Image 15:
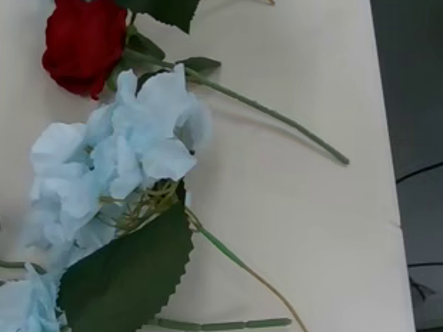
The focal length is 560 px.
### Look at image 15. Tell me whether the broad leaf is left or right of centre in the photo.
left

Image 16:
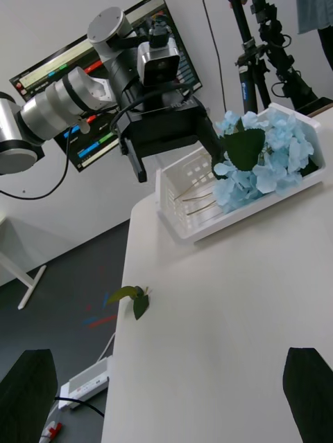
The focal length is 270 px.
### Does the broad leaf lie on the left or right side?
right

